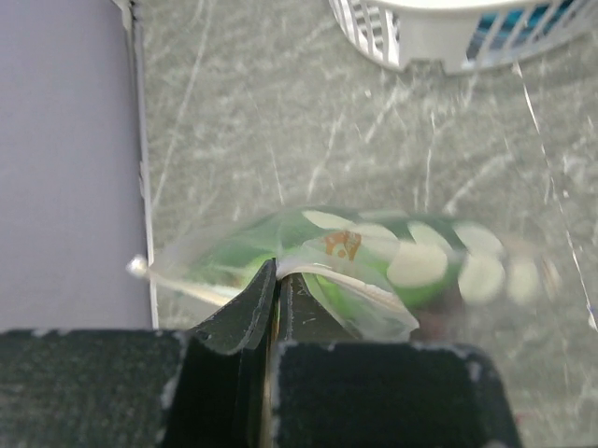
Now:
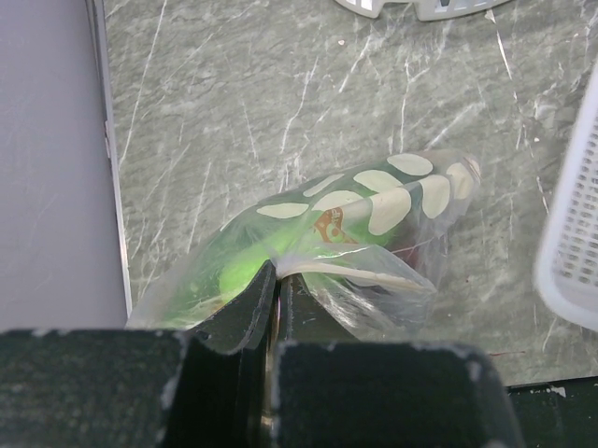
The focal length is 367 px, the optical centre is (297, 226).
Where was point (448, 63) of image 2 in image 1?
[475, 115]
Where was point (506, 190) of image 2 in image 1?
[535, 245]
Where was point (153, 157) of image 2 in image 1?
[184, 200]
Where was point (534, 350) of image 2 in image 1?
[566, 413]
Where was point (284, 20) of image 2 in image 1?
[313, 71]
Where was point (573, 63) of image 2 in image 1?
out of view
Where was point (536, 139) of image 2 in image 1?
[565, 194]
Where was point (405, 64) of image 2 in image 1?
[431, 116]
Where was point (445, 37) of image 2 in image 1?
[471, 90]
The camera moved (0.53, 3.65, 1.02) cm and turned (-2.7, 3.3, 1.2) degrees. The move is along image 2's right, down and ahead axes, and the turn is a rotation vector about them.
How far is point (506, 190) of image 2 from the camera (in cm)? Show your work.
Match in image 1: (535, 245)
Lens distortion: small
Corrected for the turn = (535, 245) rotated by (2.7, -3.3, -1.2) degrees = (506, 223)
Shift in y = 223 - 190 = 33 px
Pixels from centre = 223 - 226 = -3 px
Depth = (focal length · move down - pixels from centre · move ahead) / shift = (367 · 3.65 - (-3) · 1.02) / 33 = (1339.55 - (-3.06)) / 33 = 1342.61 / 33 = 40.7 cm
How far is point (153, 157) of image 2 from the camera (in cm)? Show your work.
Match in image 1: (184, 200)
Lens distortion: small
Corrected for the turn = (184, 200) rotated by (2.7, -3.3, -1.2) degrees = (159, 185)
Shift in y = 185 - 157 = 28 px
Pixels from centre = 185 - 226 = -41 px
Depth = (focal length · move down - pixels from centre · move ahead) / shift = (367 · 3.65 - (-41) · 1.02) / 28 = (1339.55 - (-41.82)) / 28 = 1381.37 / 28 = 49.3 cm
